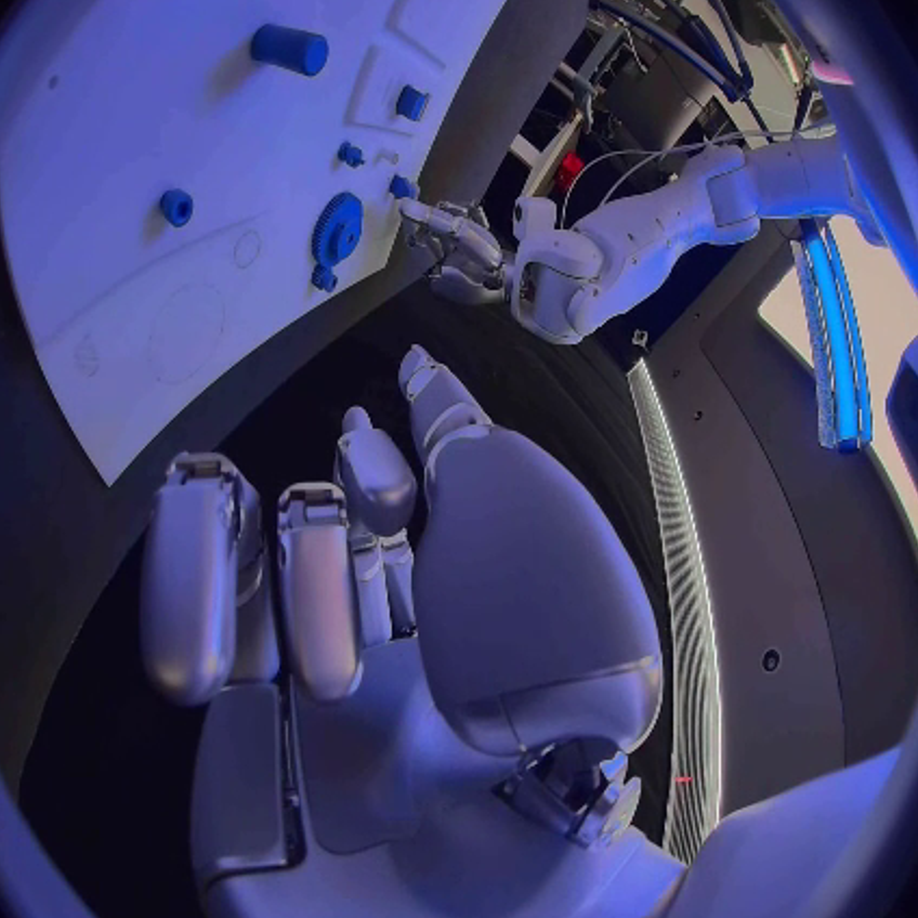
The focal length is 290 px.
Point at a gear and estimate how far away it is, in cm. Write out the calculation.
Pixel: (334, 230)
Opposite edges: (321, 264), (355, 197)
Size in the image = sqrt((355 - 321)**2 + (264 - 197)**2) = 75 px
Actual size ~ 5.9 cm
Depth = focal length * actual size / size in the image = 290 * 5.9 / 75 = 22.8 cm
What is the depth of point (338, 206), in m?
0.203
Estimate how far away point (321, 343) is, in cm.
37.5
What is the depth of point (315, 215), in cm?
19.6
